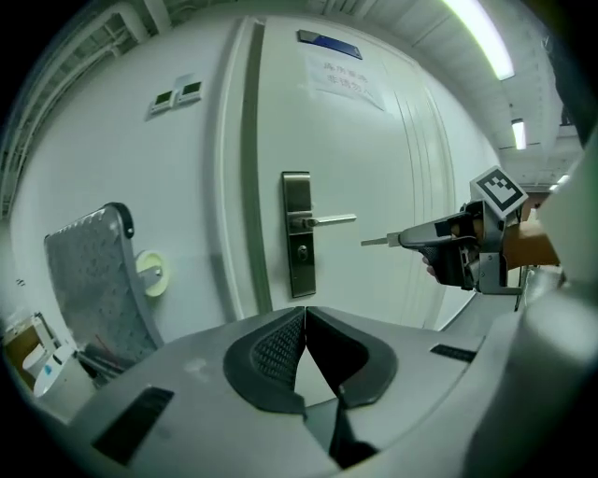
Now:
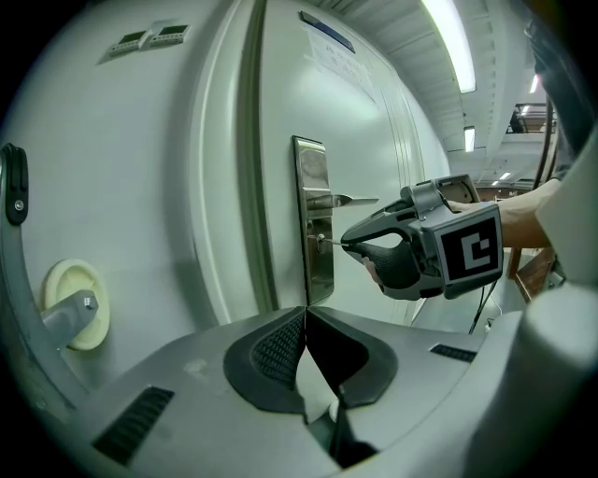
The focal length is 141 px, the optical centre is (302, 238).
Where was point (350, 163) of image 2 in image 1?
[340, 184]
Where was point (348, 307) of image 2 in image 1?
[336, 307]
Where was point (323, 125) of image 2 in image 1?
[311, 155]
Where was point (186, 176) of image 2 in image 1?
[215, 207]
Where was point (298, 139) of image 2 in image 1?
[286, 174]
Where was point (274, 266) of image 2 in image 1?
[266, 264]
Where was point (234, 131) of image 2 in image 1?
[241, 175]
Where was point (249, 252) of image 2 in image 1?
[251, 253]
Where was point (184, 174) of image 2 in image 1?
[214, 206]
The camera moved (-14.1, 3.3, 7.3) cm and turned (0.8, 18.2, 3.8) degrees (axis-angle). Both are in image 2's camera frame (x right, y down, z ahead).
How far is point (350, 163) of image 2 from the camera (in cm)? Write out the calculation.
Match in image 1: (340, 184)
Lens distortion: too large to triangulate
Depth by eye ≈ 30.6 cm
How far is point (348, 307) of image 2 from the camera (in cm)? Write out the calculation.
Match in image 1: (336, 307)
Lens distortion: too large to triangulate
Depth by eye ≈ 35.6 cm
